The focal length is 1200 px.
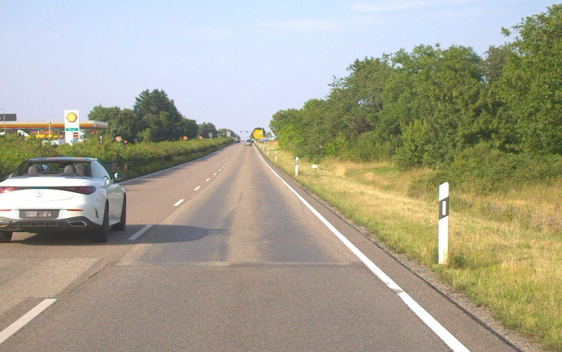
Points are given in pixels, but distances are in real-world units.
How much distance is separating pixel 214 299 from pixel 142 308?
1.09m

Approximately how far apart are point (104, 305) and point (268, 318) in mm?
1835

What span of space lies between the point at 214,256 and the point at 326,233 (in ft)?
16.9

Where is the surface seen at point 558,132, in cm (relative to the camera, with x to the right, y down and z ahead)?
(1481, -230, 6422)

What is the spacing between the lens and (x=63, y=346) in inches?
366

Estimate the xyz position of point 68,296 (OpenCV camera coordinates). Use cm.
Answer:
(-221, 125, 1250)

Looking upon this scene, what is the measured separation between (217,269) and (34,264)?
8.38 ft

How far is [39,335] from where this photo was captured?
9926 millimetres

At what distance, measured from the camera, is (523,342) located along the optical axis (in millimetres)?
10017

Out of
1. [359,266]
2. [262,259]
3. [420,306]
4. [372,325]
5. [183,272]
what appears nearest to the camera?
[372,325]

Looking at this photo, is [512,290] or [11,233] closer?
[512,290]

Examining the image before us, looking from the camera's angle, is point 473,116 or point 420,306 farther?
point 473,116

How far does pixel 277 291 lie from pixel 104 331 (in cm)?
322

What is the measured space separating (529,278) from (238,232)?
27.2ft

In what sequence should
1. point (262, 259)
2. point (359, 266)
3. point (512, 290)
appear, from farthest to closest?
1. point (262, 259)
2. point (359, 266)
3. point (512, 290)

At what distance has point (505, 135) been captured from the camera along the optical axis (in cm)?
5797

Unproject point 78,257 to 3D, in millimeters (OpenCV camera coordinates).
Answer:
(-2890, 1150, 17113)

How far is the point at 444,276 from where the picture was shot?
49.8ft

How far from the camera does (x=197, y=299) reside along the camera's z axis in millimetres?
12332

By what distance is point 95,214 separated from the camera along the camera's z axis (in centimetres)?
1767

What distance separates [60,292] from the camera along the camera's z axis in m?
12.9

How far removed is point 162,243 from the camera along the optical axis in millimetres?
19605

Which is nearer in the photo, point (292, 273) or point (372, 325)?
point (372, 325)
